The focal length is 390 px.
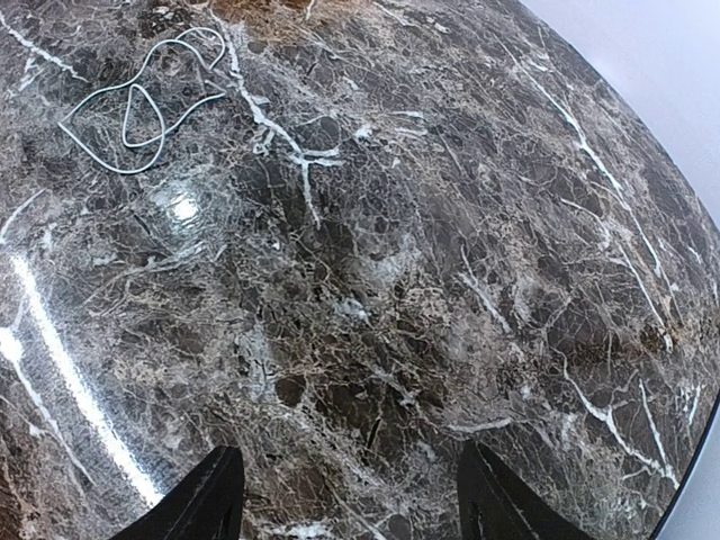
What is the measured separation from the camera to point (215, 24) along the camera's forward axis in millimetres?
262

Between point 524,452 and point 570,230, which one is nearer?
point 524,452

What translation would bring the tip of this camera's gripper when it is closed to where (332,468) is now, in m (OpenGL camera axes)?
(-0.009, -0.050, -0.087)

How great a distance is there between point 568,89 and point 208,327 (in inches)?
15.11

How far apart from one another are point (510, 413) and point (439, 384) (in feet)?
0.167

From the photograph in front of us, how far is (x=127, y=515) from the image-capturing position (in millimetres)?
152

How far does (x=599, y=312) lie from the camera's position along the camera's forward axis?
24.0 centimetres

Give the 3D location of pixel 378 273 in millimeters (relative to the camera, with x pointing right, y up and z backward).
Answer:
(16, -2, -218)

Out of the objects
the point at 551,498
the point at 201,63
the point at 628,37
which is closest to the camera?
the point at 551,498

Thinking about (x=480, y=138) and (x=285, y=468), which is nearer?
(x=285, y=468)

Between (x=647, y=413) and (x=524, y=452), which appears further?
(x=647, y=413)

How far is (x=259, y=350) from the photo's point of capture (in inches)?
7.62

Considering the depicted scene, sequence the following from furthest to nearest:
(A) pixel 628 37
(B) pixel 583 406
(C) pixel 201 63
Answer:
(A) pixel 628 37 → (C) pixel 201 63 → (B) pixel 583 406

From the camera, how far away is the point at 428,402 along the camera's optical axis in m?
0.200

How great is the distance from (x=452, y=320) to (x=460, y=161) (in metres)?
0.113

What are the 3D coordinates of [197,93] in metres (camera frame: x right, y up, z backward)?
(-0.106, 0.124, -0.236)

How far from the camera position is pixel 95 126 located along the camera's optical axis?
0.216m

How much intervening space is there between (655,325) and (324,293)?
272 millimetres

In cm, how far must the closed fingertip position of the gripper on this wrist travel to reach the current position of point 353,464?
10.2

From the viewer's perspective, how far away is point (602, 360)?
0.228 meters

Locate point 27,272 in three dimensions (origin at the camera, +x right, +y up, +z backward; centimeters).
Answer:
(-19.6, -0.1, -17.9)

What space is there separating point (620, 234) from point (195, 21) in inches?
15.69

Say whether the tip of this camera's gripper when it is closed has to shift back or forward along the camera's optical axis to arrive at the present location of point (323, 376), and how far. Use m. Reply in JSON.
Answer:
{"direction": "forward", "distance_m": 0.102}

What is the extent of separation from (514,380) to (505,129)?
0.190 metres

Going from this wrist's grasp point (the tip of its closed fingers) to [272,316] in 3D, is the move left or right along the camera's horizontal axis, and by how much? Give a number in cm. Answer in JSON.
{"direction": "left", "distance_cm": 4.1}

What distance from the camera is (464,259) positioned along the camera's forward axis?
0.231 metres

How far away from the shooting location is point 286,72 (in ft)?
0.834
